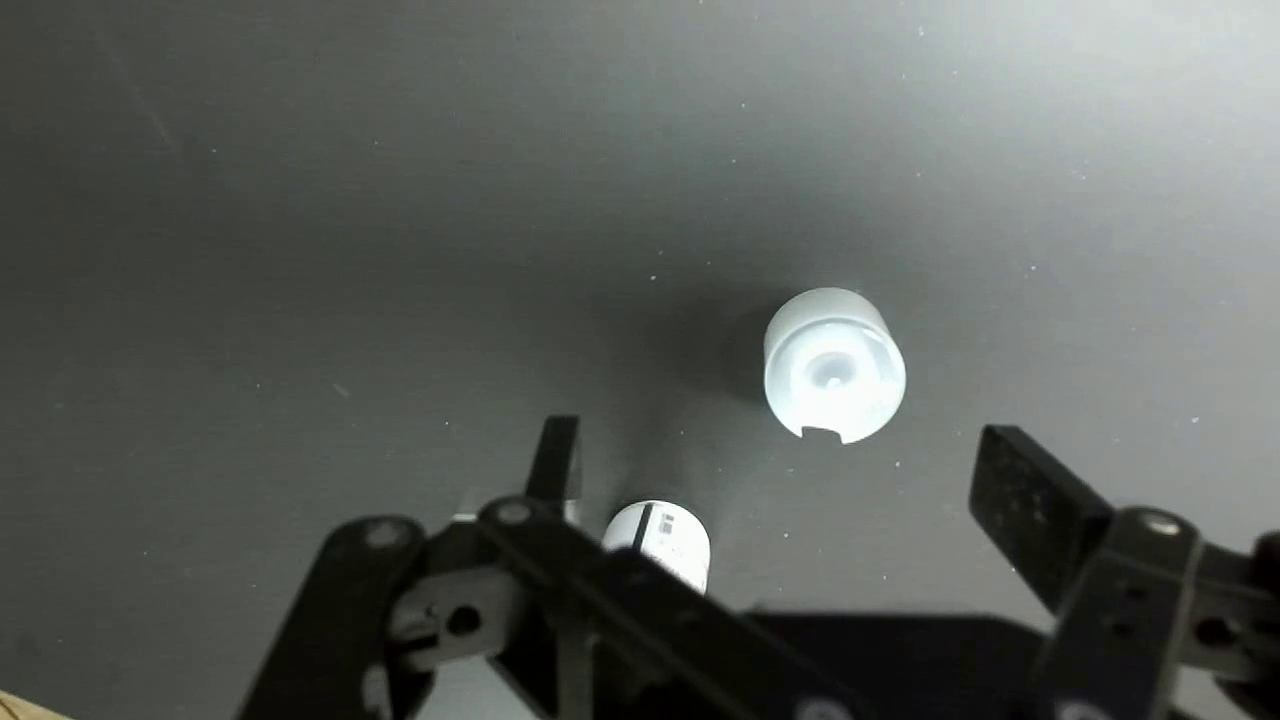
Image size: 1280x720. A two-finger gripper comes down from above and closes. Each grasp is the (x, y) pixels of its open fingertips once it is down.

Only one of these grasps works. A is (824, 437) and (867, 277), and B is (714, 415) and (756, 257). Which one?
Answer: A

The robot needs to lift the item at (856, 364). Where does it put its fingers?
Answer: [[744, 377], [916, 338]]

